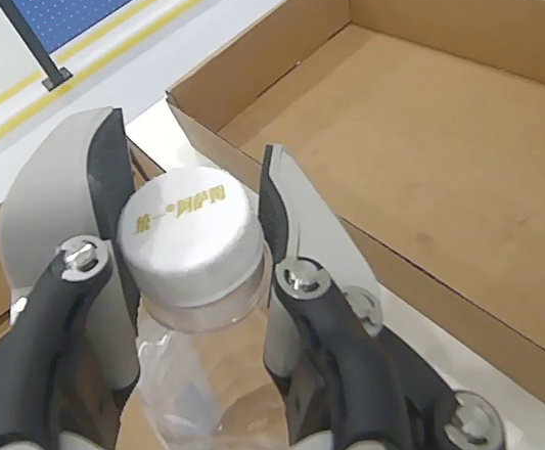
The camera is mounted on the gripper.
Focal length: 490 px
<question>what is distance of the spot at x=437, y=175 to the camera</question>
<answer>Roughly 0.353 m from the viewpoint.</answer>
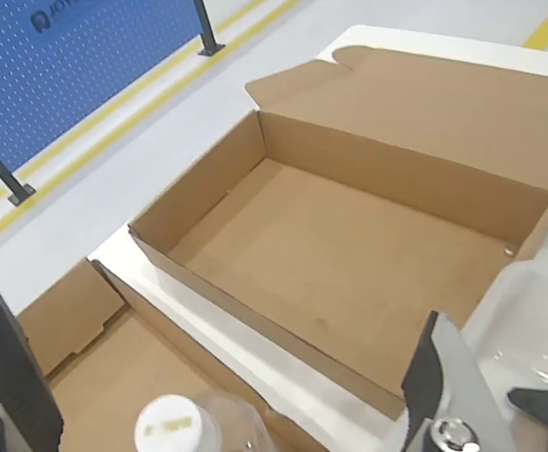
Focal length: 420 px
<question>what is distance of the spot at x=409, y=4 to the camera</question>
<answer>Roughly 2.475 m from the viewpoint.</answer>
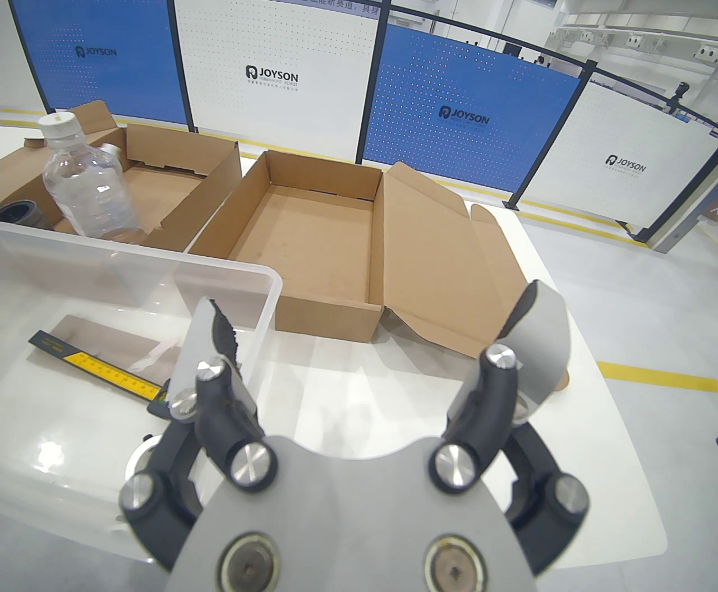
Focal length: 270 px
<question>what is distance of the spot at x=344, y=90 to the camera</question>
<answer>Roughly 2.009 m from the viewpoint.</answer>
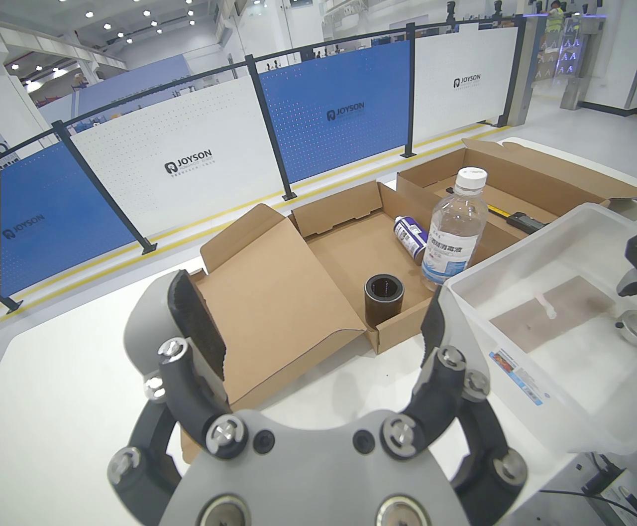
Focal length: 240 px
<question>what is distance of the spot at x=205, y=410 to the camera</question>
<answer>Roughly 0.067 m from the viewpoint.</answer>
